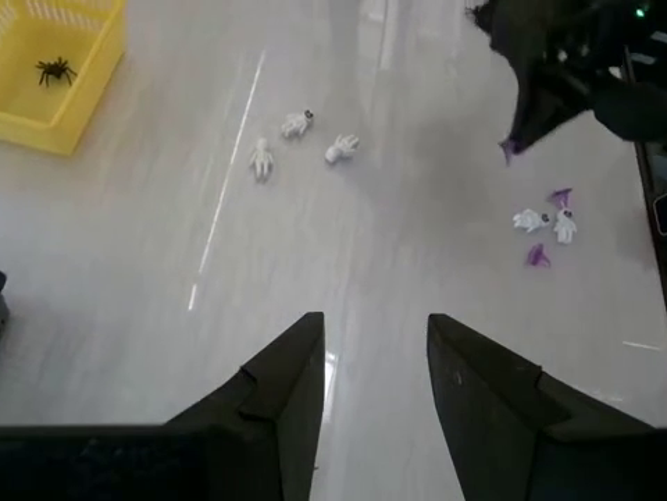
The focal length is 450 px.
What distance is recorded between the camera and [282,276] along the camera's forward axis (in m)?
0.359

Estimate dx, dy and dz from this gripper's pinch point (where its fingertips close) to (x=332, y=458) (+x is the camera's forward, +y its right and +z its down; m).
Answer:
(0.206, -0.012, 0.126)

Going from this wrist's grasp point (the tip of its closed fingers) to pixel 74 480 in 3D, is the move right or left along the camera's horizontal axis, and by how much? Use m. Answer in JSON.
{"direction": "left", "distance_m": 0.032}

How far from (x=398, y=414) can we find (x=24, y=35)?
445mm

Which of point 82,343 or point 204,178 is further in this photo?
point 204,178

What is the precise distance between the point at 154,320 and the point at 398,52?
1.193ft

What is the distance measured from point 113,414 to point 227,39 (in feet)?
1.140

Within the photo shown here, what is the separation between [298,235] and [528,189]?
0.239 meters

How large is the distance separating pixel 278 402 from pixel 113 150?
1.206ft

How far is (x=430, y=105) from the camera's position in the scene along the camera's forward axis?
0.461m

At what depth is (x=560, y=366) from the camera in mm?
378

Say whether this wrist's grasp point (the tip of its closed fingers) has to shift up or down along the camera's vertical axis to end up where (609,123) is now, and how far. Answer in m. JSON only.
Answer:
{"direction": "up", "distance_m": 0.110}

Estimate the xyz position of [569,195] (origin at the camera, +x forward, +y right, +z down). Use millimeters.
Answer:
(454, 240, -56)

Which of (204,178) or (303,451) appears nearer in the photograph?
(303,451)

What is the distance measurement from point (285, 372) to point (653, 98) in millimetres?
344

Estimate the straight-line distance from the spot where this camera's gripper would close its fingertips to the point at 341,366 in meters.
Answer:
0.242

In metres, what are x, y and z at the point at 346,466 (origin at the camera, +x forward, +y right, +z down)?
(0.314, 0.009, 0.152)

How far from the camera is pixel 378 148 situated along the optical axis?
1.399 ft

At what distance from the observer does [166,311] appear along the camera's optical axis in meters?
0.330

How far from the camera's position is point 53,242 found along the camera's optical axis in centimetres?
33.3

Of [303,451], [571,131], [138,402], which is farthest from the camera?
[571,131]

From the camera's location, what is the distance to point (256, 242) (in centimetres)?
36.5

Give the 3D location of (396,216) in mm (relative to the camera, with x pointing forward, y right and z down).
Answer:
(402, 56, -30)

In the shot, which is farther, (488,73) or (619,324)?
(488,73)

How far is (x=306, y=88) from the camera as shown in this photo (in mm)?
436

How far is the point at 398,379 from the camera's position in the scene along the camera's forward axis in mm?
346

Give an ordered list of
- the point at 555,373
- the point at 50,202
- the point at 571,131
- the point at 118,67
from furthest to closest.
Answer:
the point at 571,131
the point at 118,67
the point at 555,373
the point at 50,202
